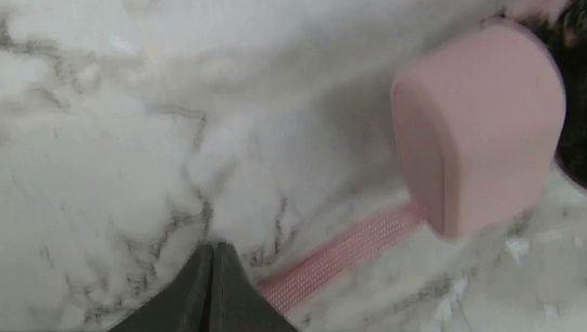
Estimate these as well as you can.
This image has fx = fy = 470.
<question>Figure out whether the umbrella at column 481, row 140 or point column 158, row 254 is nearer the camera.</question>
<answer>umbrella at column 481, row 140</answer>
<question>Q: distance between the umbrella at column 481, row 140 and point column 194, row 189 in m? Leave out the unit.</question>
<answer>0.083</answer>
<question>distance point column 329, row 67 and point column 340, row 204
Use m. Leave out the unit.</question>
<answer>0.042</answer>
